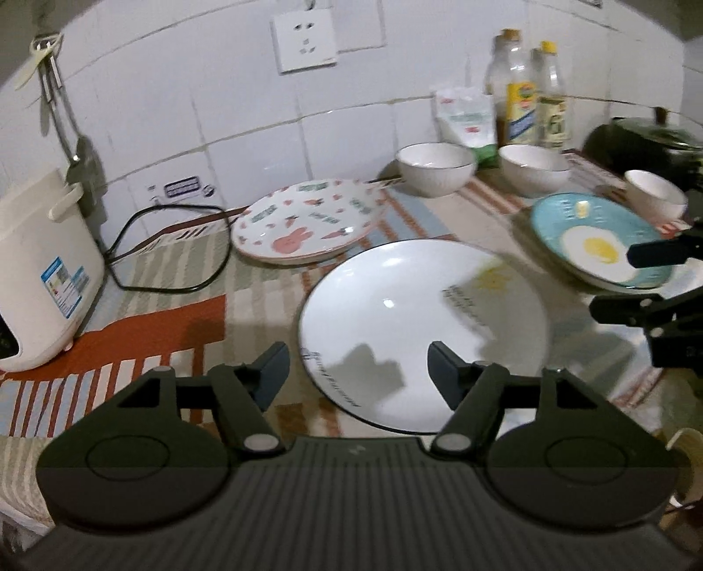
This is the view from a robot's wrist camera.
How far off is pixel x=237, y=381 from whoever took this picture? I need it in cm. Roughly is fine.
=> roughly 9 centimeters
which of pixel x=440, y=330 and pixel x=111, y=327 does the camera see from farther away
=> pixel x=111, y=327
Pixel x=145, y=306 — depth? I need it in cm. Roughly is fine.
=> roughly 35 centimeters
